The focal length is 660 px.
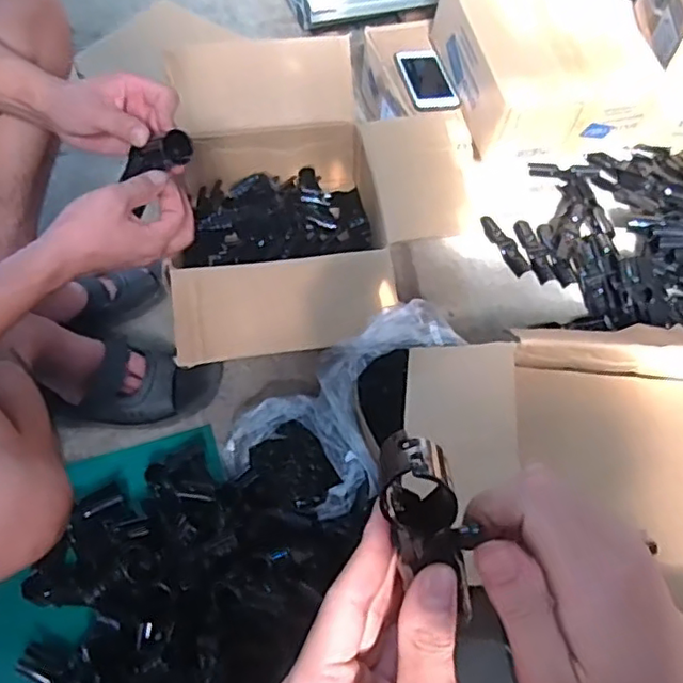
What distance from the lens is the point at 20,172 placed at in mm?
814

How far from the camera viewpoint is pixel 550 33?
42.03 inches

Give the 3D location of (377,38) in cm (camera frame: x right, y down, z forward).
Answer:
(6.5, -55.1, 119.9)

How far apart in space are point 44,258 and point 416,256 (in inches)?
25.67

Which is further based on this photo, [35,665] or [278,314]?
[278,314]

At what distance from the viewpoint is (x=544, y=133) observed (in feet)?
3.458

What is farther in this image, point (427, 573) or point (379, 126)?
point (379, 126)

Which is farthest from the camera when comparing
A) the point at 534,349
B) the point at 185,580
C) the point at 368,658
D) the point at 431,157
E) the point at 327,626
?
the point at 431,157

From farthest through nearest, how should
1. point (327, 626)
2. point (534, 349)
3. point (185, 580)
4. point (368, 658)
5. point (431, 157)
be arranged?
point (431, 157) → point (534, 349) → point (185, 580) → point (368, 658) → point (327, 626)

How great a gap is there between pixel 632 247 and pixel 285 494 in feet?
2.268

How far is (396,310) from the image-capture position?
2.885 feet

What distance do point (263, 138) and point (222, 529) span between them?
65.2 centimetres

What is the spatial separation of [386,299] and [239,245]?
0.286 meters

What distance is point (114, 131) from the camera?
62.7cm

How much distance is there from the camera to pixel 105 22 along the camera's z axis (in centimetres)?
144.5

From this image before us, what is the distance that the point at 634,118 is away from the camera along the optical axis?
1055 mm

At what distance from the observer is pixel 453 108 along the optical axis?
1125 mm

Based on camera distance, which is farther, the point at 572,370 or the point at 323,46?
the point at 323,46

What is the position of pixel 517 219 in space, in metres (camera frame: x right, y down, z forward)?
(0.303, -0.211, 1.137)

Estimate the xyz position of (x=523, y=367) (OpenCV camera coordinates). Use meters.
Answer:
(0.238, 0.034, 0.862)

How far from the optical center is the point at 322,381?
2.837 feet

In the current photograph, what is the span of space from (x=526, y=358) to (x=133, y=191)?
53.3cm

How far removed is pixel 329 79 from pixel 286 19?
1.543 ft
